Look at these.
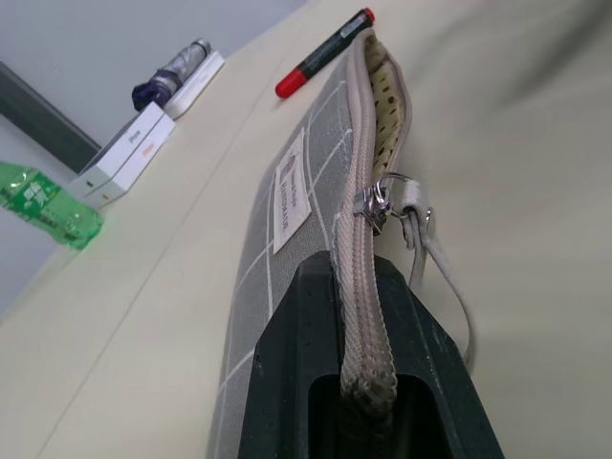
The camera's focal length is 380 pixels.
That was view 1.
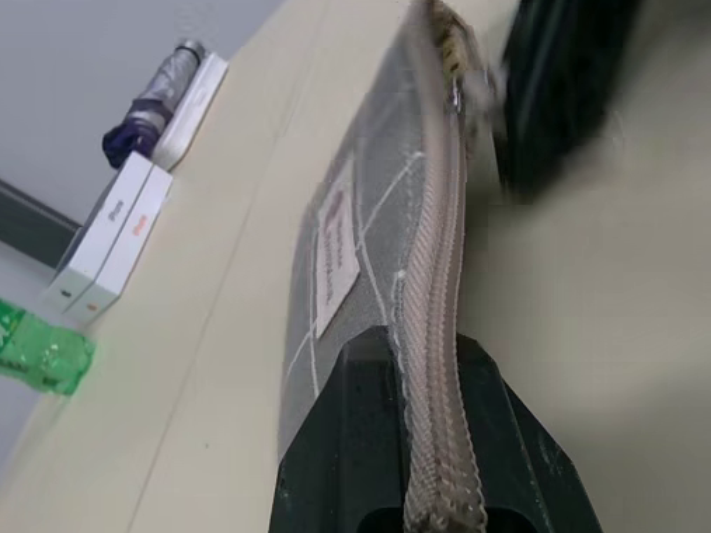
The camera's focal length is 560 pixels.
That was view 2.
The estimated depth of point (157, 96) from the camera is 0.676 m.
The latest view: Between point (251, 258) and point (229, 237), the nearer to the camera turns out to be point (251, 258).
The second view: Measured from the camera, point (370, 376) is 0.072 m away.
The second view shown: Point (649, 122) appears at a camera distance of 0.142 m.
